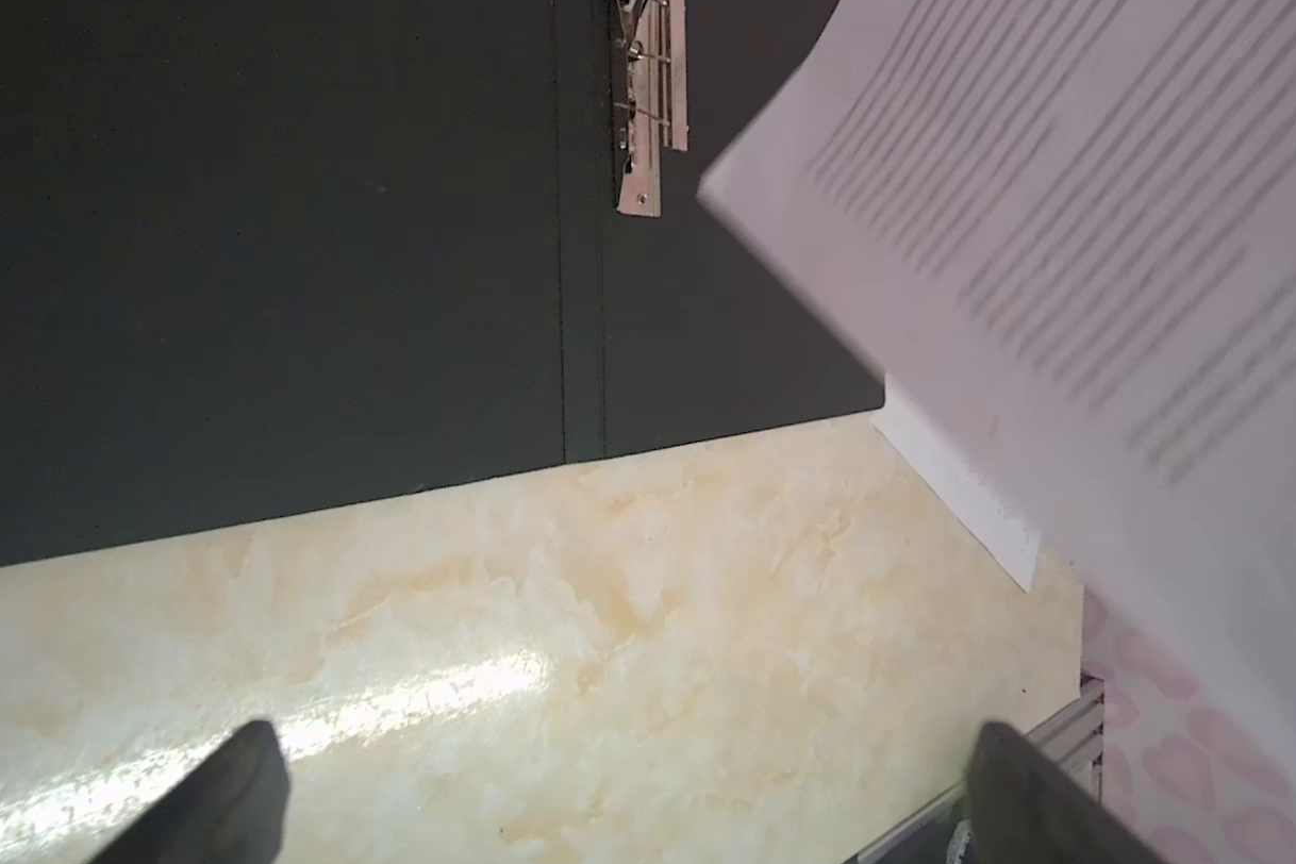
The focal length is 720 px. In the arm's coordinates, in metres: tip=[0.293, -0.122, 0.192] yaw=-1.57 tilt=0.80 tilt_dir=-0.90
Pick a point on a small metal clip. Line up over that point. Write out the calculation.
Small metal clip: at (649, 43)
Going straight down, the gripper lands at: (263, 520)
Error right in the image: about 0.164 m
Error up in the image: about 0.185 m
Image right, in the arm's axes = (cos(yaw), sin(yaw)) = (cos(-1.57), sin(-1.57)) = (0.001, -1.000)
Image up, in the arm's axes = (-sin(yaw), cos(yaw)) = (1.000, 0.001)
Move = error right * image right + error up * image up = 0.164 * (0.001, -1.000) + 0.185 * (1.000, 0.001) = (0.185, -0.164) m
New position = tip + move = (0.293, -0.122) + (0.185, -0.164) = (0.478, -0.286) m
Distance to move = sqrt(0.185^2 + (-0.164)^2) = 0.247 m
Lined up before the move (within 0.02 m)? 0.247 >= 0.02, so no
